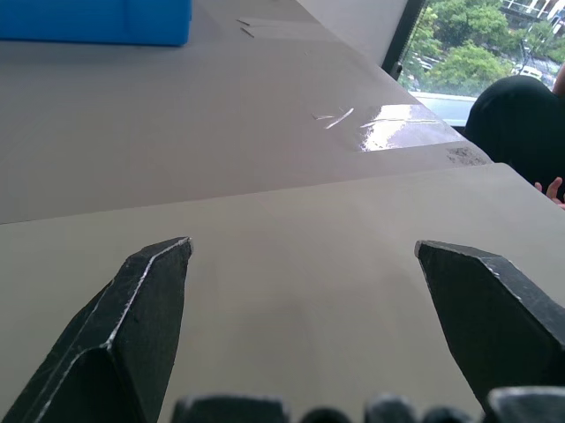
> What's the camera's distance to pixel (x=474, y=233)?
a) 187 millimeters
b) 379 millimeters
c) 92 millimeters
a
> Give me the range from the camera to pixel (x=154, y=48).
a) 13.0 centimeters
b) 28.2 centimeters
b
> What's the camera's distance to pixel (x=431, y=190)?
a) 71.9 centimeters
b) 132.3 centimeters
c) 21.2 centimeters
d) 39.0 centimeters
c
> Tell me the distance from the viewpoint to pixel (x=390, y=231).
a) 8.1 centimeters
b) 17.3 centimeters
b
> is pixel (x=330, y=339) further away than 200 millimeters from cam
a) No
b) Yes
a
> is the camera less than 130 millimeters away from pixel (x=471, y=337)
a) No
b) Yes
b
